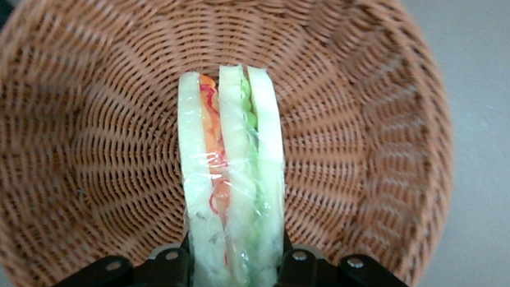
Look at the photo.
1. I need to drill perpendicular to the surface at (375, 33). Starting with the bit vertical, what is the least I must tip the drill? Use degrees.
approx. 62°
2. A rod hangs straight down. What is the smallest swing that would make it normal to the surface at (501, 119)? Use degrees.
approx. 0°
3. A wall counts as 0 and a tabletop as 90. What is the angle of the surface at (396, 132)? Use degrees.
approx. 27°
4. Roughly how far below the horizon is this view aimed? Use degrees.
approx. 83°
